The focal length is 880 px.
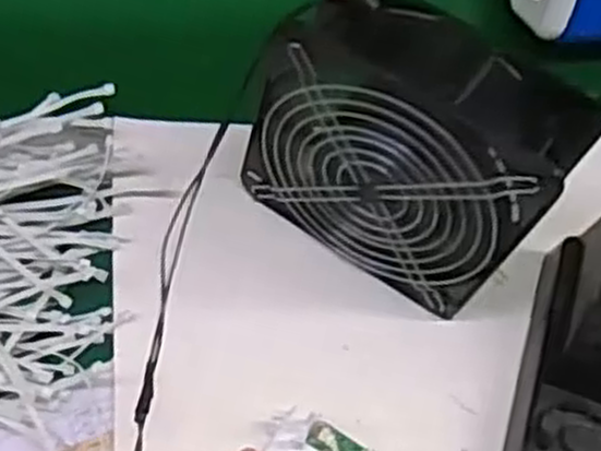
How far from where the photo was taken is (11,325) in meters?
0.455

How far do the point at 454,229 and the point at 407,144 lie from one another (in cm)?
5.3

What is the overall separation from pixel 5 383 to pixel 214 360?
12.5cm

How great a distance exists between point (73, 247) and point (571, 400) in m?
0.291

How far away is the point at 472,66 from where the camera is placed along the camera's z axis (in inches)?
17.12

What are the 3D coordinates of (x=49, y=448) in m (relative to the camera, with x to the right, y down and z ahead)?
(-0.129, 0.115, 0.432)

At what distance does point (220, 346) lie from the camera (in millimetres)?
515

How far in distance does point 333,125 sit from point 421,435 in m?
0.175

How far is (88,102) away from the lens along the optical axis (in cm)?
54.8

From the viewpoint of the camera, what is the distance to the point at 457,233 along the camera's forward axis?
47.6cm

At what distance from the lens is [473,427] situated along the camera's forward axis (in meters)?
0.507

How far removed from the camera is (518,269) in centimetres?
56.8

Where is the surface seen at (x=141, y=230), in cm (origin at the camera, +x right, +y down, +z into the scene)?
(-9.6, 0.3, 52.2)

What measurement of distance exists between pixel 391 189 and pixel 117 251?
16.1cm

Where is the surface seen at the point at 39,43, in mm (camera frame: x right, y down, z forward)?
(-305, -215, 1009)

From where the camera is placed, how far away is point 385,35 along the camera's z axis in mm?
459

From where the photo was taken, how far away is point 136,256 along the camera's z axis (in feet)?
1.685
